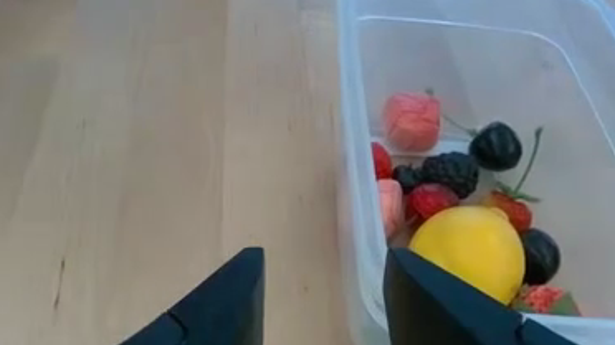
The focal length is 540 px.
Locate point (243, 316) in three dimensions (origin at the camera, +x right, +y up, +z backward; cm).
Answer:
(-0.9, -2.1, -7.7)

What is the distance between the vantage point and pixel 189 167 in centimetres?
27.1

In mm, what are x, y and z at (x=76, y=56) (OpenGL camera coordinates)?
(-137, 69, -308)

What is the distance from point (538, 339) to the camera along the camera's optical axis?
7.0cm

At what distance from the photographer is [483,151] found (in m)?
0.290

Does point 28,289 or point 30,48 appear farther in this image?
point 30,48

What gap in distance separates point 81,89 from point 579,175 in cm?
27.6

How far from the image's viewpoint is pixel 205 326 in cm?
7.0

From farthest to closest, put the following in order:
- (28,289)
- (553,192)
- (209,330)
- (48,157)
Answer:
(553,192), (48,157), (28,289), (209,330)

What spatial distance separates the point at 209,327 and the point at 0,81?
0.913ft

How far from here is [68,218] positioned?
9.46 inches

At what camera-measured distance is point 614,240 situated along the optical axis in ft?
0.904

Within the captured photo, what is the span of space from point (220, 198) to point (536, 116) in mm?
179

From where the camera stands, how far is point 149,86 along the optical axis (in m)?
0.302

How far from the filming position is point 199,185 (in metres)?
0.264

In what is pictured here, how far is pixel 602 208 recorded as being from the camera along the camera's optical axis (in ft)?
0.935

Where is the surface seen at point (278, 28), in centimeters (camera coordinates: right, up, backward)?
(-2.0, 9.4, -35.2)

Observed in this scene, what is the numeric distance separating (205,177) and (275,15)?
145 mm

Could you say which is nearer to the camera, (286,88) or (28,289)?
(28,289)

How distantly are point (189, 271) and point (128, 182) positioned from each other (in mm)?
58

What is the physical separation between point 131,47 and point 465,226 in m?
0.219

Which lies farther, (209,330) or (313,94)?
(313,94)

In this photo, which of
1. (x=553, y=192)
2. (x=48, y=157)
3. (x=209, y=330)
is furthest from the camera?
(x=553, y=192)
